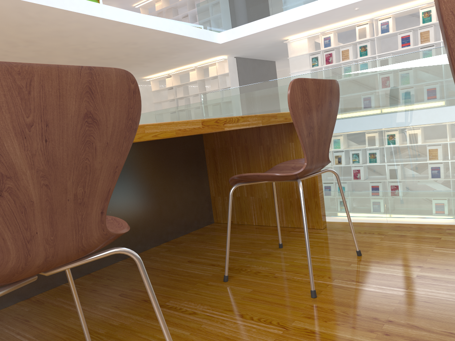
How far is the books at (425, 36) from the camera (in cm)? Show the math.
Endpoints: (424, 31), (424, 43)
True size ≈ 21.5 cm
Size in the image = 43 − 31 = 12 px
Focal length ≈ 390 px
Distance from the camera = focal length × true size ÷ size in the image = 390 × 21.5 ÷ 12 = 698.8 cm
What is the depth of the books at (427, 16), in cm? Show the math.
Endpoints: (426, 10), (426, 23)
True size ≈ 21.5 cm
Size in the image = 23 − 10 = 13 px
Distance from the camera = focal length × true size ÷ size in the image = 390 × 21.5 ÷ 13 = 645.0 cm
